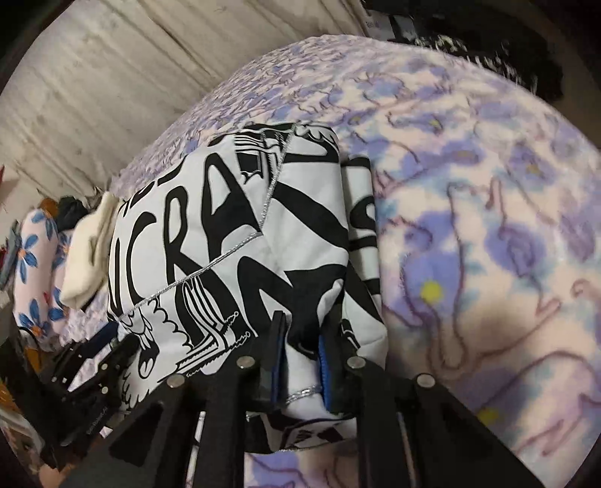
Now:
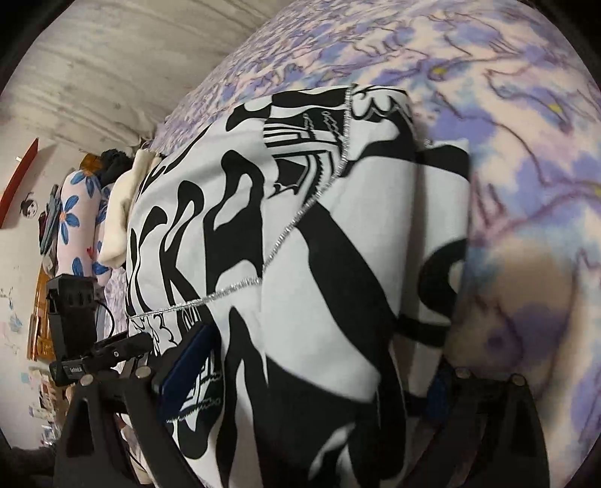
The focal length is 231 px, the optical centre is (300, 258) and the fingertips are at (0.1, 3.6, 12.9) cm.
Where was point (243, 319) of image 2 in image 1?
[256, 260]
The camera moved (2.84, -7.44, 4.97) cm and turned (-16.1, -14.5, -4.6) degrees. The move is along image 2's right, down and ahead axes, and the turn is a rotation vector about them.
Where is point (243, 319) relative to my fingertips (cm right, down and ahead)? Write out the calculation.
In image 1: (256, 260)
Lens distortion: small
With the camera's turn undone = (256, 260) rotated by (16.1, 14.5, 4.6) degrees = (317, 192)
Disparity in y = 192 - 319 = -127 px
Pixels from centre = 192 - 258 = -66 px
Depth = (focal length * move down - pixels from centre * move ahead) / disparity = (231 * (-7.44) - (-66) * 4.97) / (-127) = (-1718.64 - (-328.02)) / (-127) = -1390.62 / (-127) = 10.9 cm
Right of the camera: about -2.8 cm
Down from the camera: about 3.0 cm
Offset = (right, down, depth) - fingertips = (-2.8, 3.0, 10.9) - (0.1, 3.6, 12.9) = (-2.9, -0.6, -2.0) cm
Between the fingers? maybe
